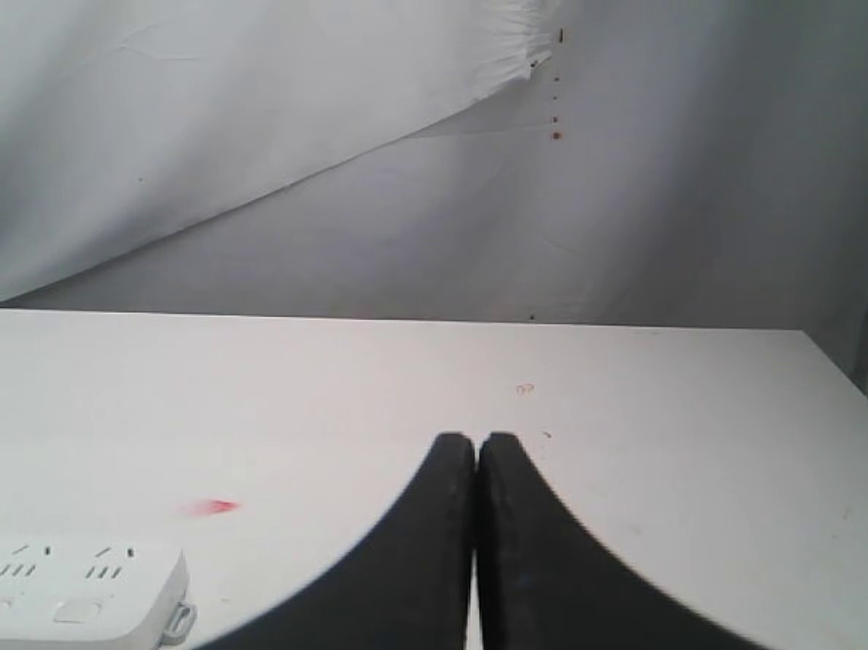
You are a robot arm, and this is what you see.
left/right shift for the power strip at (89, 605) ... 6.9 inches to the left
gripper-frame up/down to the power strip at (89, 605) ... 6.6 inches down
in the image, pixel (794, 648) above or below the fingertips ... below
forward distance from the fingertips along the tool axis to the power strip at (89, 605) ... 6.7 inches
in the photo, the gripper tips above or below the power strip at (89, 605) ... above
